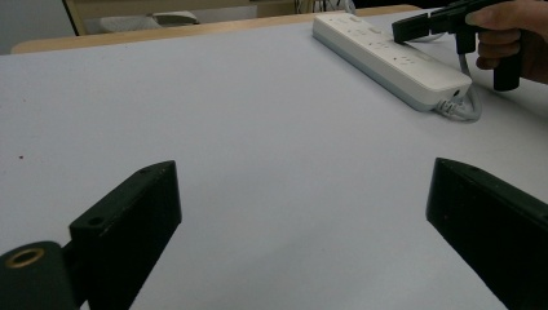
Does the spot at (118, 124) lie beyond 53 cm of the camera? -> no
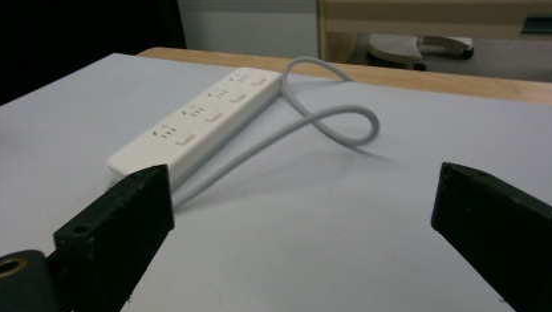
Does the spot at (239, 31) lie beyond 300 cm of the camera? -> no
